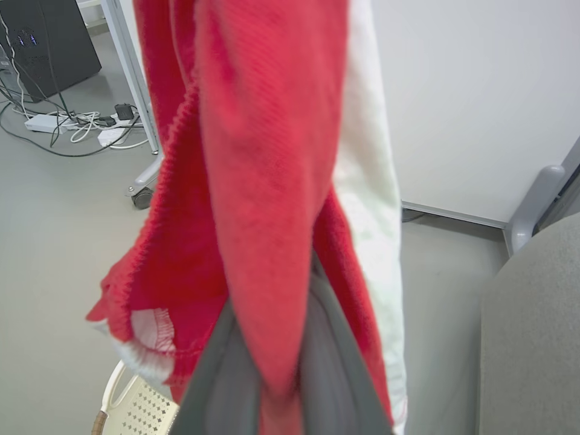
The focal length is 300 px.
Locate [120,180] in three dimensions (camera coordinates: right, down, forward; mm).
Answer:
(-558, -120, 951)

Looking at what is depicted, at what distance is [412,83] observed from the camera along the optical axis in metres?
0.55

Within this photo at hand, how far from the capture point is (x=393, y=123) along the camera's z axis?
1.989 feet

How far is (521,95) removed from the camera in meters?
0.49

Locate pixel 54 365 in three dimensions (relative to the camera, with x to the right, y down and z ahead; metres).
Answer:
(-0.447, 0.282, 0.532)

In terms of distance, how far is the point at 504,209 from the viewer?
0.65 meters

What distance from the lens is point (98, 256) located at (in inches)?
28.40

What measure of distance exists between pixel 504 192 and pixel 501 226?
10.1 centimetres

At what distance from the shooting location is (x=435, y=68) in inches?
20.33

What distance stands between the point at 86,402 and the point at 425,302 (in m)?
0.66

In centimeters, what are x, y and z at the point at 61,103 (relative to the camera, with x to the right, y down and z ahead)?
(-124.8, -62.2, 153.6)

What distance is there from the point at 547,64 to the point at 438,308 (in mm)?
468

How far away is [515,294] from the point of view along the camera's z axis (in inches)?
14.99

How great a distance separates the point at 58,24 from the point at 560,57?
2.16 meters

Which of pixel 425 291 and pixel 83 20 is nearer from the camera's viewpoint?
pixel 425 291

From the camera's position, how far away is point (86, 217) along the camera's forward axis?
828 mm

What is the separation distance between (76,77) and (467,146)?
6.999ft

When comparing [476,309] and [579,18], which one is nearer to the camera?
[579,18]

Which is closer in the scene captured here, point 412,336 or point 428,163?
point 412,336

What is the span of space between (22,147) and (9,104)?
0.60 metres

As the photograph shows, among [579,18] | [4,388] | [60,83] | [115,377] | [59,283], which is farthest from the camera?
[60,83]

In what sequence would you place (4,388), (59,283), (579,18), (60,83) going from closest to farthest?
1. (579,18)
2. (4,388)
3. (59,283)
4. (60,83)

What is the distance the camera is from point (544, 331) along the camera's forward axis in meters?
0.30
